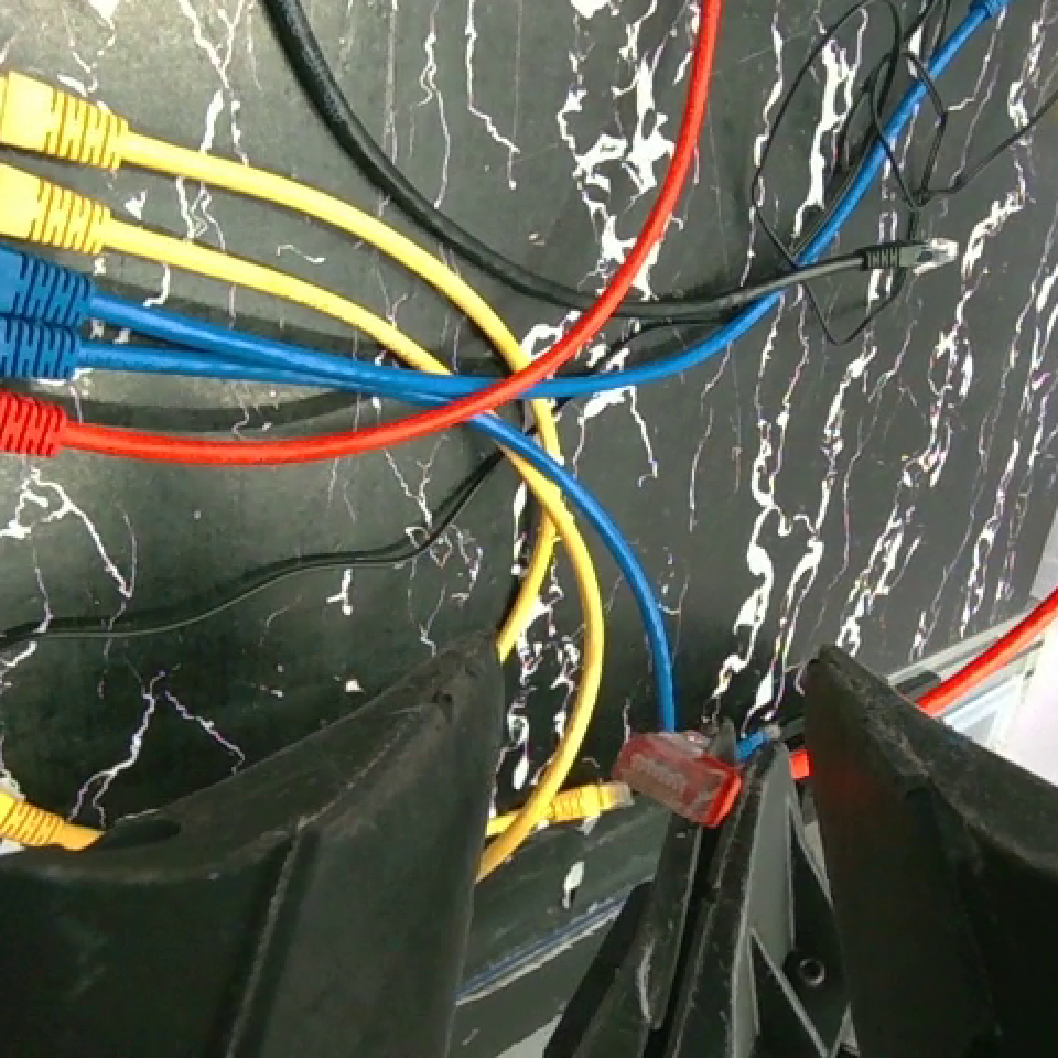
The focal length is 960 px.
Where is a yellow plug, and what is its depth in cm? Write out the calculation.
Pixel: (36, 120)
Endpoints: (19, 149), (41, 82)
Size in pixels = sqrt((41 - 19)^2 + (149 - 82)^2) = 71 px
Real size ≈ 1.3 cm
Depth = focal length * real size / size in pixels = 960 * 1.3 / 71 = 17.6 cm
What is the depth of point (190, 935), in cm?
5.1
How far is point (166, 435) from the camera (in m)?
0.237
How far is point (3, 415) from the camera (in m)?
0.196
